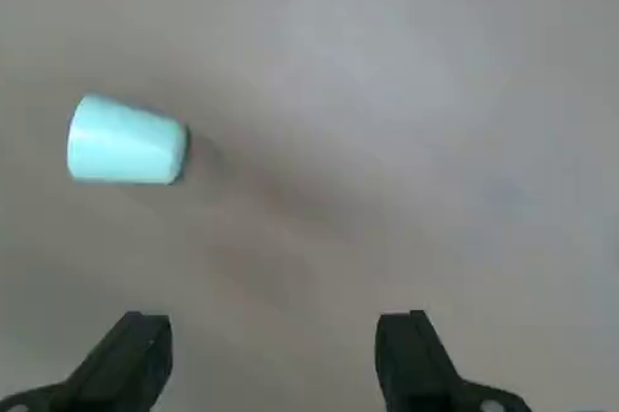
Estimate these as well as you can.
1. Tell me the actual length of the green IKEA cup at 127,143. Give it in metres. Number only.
0.098
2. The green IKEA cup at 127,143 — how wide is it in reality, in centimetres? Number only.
6.8
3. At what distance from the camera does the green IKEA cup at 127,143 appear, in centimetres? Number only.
40.7
